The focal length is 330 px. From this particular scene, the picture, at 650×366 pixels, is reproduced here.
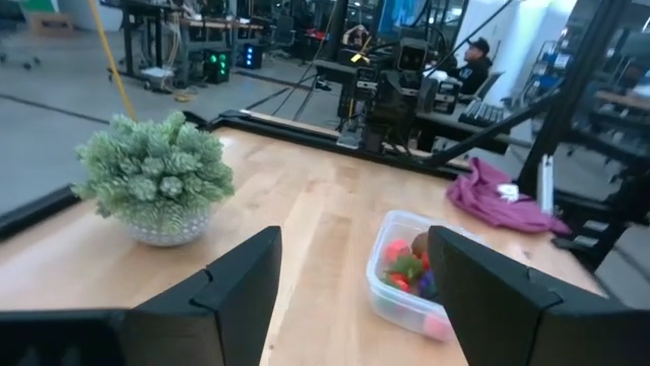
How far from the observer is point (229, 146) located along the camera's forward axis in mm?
668

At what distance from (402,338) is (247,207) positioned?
0.898 ft

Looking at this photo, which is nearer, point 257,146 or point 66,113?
point 257,146

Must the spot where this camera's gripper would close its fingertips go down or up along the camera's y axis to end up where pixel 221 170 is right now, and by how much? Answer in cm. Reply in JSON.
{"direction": "up", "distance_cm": 3.6}

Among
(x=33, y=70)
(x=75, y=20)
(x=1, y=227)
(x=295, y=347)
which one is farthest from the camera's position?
(x=75, y=20)

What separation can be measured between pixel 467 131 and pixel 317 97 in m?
3.202

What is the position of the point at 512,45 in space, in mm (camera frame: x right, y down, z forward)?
(1981, -1508, 3495)

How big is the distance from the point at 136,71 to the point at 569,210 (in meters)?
3.794

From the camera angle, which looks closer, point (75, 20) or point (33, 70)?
point (33, 70)

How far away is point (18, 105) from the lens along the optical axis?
248.0 cm

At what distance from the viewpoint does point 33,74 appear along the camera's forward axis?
3088 millimetres

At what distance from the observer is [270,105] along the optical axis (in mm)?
3475

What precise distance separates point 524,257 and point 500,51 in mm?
3774

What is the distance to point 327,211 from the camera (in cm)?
51.1

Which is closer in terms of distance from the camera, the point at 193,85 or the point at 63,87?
the point at 63,87

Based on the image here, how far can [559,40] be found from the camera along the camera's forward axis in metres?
3.337

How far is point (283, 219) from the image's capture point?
18.46 inches

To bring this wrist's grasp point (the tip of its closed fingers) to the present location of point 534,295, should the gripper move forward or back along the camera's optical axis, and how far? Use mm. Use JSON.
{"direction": "back", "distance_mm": 48}

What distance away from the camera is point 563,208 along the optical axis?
62.7 centimetres

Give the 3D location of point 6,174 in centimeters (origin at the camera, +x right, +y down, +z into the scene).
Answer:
(-167.6, -6.0, 170.0)

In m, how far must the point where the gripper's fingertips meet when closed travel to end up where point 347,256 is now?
0.320

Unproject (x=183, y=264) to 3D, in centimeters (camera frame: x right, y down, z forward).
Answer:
(-15.7, 8.6, 35.5)

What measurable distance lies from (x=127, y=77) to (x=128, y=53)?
25.0cm

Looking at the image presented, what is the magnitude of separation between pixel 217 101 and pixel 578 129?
3.175 m

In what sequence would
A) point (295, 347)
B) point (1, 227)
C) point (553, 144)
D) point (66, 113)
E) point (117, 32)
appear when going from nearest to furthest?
point (295, 347) < point (1, 227) < point (553, 144) < point (66, 113) < point (117, 32)

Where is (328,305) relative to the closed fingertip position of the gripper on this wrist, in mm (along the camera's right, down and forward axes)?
(-9, 105, 232)

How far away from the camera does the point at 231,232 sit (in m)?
0.421
